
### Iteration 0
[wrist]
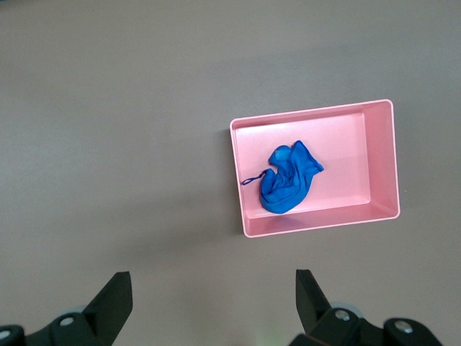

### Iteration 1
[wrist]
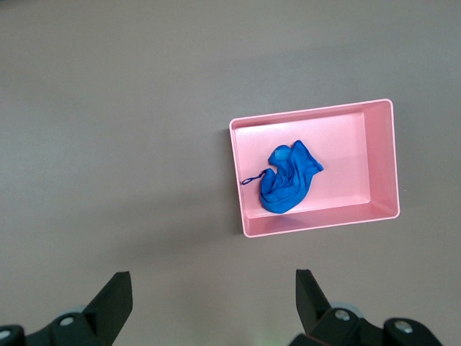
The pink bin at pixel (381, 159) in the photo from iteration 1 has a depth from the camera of 59.1 cm.
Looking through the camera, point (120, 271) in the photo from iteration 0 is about 68.0 cm away.
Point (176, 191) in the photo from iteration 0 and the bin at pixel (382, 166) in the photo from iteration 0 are 45.9 cm apart.
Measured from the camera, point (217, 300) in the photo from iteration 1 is 69.0 cm away.
